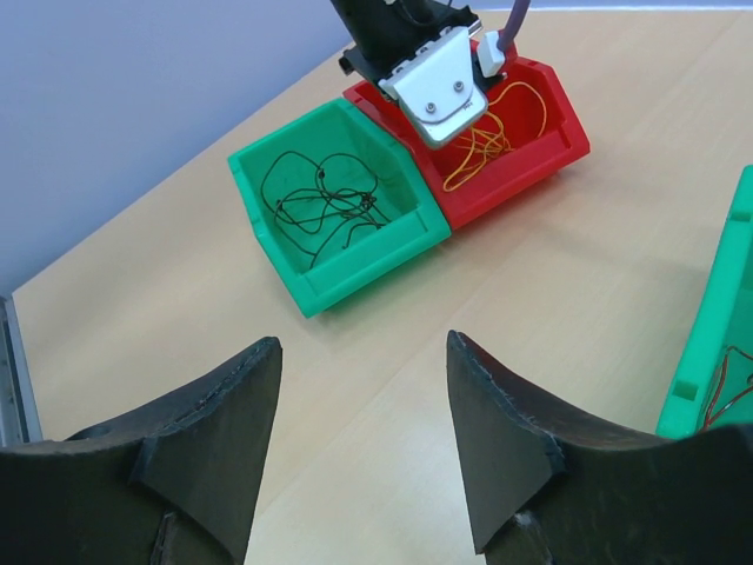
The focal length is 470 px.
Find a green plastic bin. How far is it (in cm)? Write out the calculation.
Pixel: (357, 253)
Edge pixels: (259, 243), (410, 157)
Apparent size = sqrt((410 - 259)^2 + (243 - 157)^2) = 174 px
Real size: about 12.3 cm
Depth = focal length * real size / apparent size = 470 * 12.3 / 174 = 33.2 cm
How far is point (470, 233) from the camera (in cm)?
36.6
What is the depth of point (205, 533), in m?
0.084
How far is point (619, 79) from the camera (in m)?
0.427
